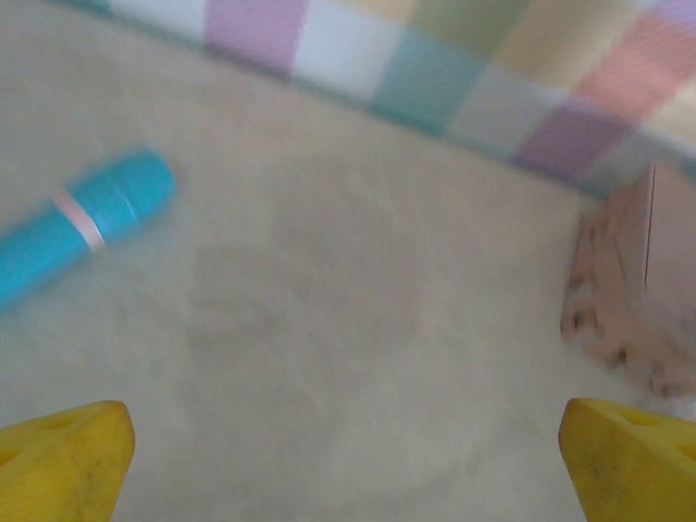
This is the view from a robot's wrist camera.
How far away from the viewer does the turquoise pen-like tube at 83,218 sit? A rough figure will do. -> 25 cm
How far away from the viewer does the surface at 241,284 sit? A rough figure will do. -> 30 cm
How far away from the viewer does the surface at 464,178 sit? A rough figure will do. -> 43 cm
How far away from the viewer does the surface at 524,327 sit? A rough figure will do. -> 37 cm
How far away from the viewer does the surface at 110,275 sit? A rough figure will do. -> 28 cm
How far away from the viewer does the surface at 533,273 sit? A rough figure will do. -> 40 cm
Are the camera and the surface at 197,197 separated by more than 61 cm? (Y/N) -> N
